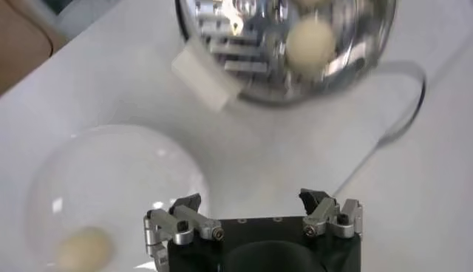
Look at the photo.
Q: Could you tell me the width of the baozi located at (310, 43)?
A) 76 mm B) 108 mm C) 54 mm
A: A) 76 mm
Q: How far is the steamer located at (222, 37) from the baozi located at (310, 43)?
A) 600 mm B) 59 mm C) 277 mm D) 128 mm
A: D) 128 mm
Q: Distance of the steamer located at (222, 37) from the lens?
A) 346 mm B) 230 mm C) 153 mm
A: A) 346 mm
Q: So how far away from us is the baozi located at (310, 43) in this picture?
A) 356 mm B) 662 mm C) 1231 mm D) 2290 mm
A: A) 356 mm
